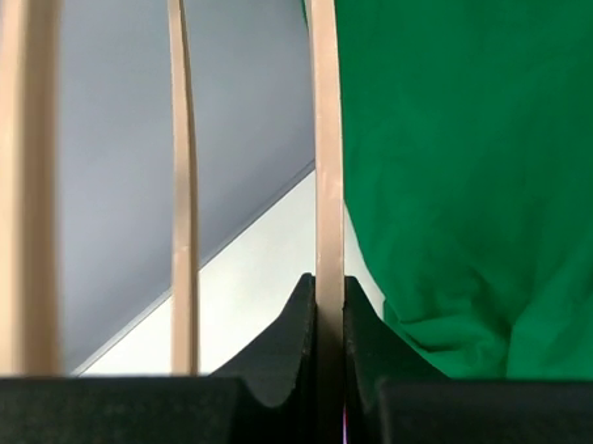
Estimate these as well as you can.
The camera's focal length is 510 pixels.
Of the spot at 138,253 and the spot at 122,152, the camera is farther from the spot at 138,253.
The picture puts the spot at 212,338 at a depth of 52.4 cm.
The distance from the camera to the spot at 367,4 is 29.0 cm.
